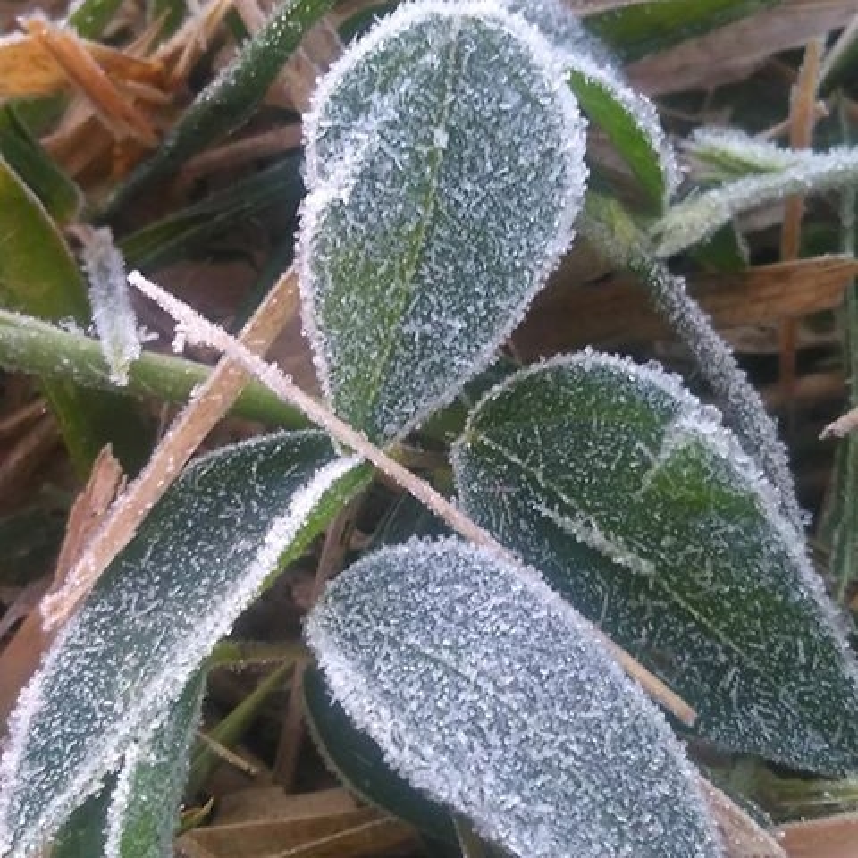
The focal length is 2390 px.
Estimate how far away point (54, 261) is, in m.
0.17
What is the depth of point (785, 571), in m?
0.15
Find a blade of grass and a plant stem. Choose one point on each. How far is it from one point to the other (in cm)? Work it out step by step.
Blade of grass: pixel (170, 453), depth ≈ 15.0 cm
Plant stem: pixel (381, 460), depth ≈ 14.5 cm
Difference in the image plane ≈ 1.3 cm
Depth difference = 15.0 - 14.5 = 0.5 cm
Straight-line distance = √(difference in the image plane² + depth difference²) = √(1.3² + 0.5²) = 1.4 cm
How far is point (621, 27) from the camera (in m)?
0.17
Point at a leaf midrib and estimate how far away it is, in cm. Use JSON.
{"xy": [419, 233], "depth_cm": 14.4}
